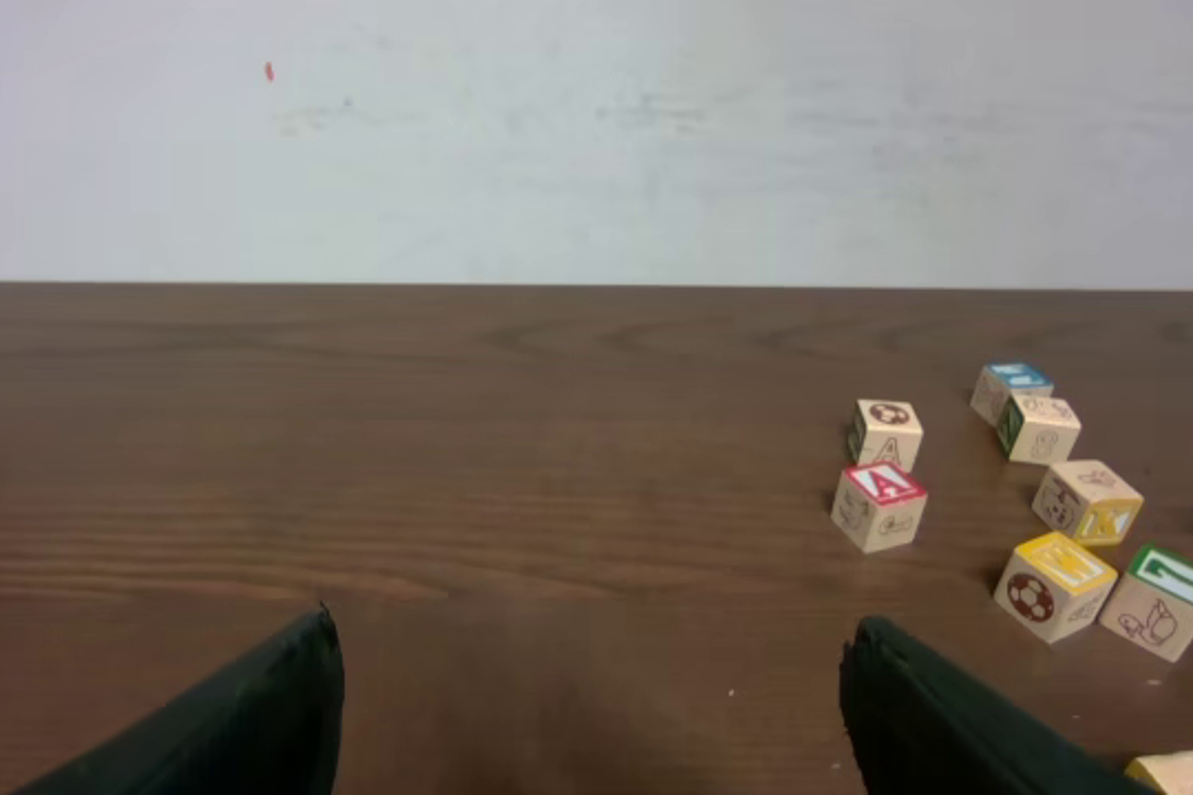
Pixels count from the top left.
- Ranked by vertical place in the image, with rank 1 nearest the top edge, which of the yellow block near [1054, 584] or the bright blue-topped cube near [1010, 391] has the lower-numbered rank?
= the bright blue-topped cube
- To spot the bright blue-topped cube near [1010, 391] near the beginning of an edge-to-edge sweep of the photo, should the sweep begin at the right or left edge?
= right
